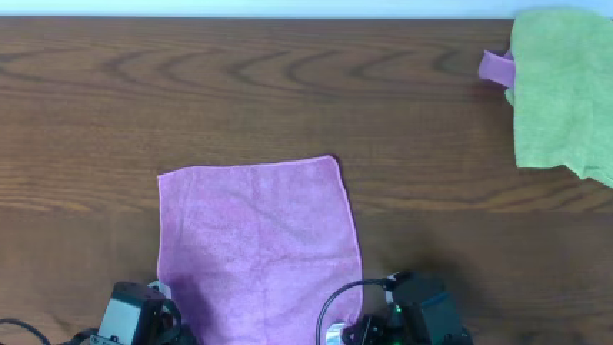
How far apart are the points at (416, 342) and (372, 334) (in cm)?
8.5
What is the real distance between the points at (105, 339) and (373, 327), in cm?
32.2
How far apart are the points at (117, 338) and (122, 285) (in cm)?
6.1
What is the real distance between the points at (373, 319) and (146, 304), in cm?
28.2
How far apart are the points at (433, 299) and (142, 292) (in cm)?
30.9
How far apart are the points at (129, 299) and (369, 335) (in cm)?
29.9
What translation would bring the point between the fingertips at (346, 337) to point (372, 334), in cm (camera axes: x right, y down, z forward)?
2.0, -1.7, -10.5
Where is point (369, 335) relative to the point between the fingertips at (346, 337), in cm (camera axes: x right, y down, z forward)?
1.6, -1.6, -10.7
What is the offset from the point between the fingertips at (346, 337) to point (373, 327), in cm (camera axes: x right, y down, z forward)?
2.1, -2.6, -10.4
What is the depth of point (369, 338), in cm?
79.7
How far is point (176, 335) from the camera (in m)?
0.783
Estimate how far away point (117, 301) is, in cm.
66.7
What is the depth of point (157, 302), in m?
0.694
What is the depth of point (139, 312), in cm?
66.7
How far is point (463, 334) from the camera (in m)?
0.699
